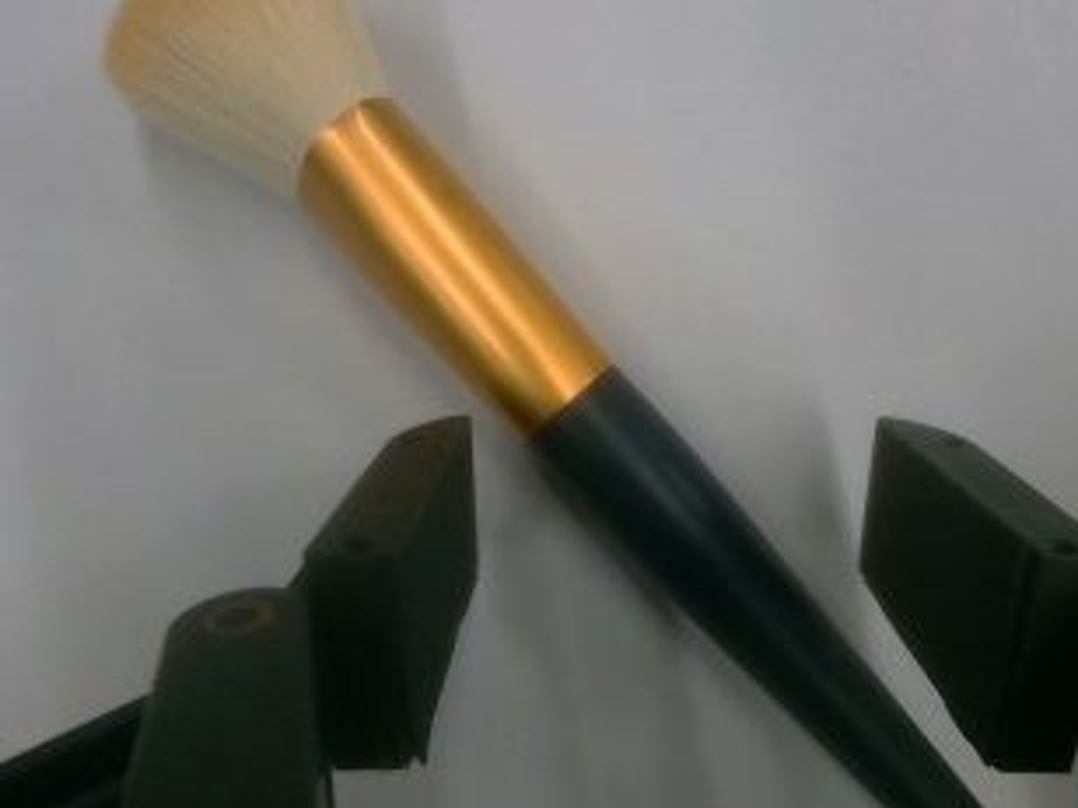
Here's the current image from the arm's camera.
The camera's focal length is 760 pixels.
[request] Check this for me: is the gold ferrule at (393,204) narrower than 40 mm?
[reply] Yes
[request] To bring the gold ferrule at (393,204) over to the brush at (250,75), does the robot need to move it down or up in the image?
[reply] Up
